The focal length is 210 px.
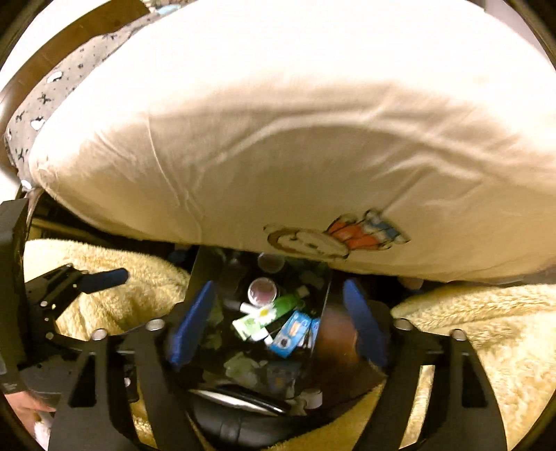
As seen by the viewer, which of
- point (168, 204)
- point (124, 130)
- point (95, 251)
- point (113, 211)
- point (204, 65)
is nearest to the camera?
point (204, 65)

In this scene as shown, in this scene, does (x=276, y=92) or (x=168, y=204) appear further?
(x=168, y=204)

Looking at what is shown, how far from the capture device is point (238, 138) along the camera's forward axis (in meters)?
0.084

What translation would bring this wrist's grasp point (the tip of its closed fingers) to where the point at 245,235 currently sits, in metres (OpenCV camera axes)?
(-0.030, -0.030, 0.060)

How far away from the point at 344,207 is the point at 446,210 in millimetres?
56

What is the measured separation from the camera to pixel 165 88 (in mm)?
74

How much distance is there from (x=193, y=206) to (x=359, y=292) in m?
0.126

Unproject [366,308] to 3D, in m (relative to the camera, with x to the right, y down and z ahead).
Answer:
(0.042, 0.038, 0.090)

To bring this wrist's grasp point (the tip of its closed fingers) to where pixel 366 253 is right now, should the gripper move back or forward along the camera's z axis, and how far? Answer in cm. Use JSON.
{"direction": "forward", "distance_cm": 3.0}

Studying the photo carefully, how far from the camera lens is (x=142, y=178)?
0.413ft

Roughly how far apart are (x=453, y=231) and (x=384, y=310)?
0.066 meters

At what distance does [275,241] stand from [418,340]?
0.469ft

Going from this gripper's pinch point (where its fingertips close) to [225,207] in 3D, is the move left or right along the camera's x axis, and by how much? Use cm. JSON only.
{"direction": "left", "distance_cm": 3.7}

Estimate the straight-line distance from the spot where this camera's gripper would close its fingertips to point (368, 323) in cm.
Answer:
6.1

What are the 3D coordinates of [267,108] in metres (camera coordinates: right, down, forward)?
(-0.004, -0.045, 0.071)

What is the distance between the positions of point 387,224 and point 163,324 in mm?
126

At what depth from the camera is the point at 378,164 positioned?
0.251 ft

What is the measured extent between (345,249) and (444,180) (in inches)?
4.15

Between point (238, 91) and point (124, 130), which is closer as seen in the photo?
point (238, 91)

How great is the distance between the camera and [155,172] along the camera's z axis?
11.6 cm

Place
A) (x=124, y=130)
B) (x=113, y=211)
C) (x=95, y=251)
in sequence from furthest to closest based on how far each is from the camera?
(x=95, y=251)
(x=113, y=211)
(x=124, y=130)

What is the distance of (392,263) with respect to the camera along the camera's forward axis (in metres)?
0.169

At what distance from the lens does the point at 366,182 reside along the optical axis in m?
0.087

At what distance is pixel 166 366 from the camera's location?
0.197 ft

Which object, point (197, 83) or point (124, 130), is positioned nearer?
point (197, 83)

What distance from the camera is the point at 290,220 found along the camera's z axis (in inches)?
5.51

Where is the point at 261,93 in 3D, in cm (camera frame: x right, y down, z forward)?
(-0.6, -4.9, 6.7)
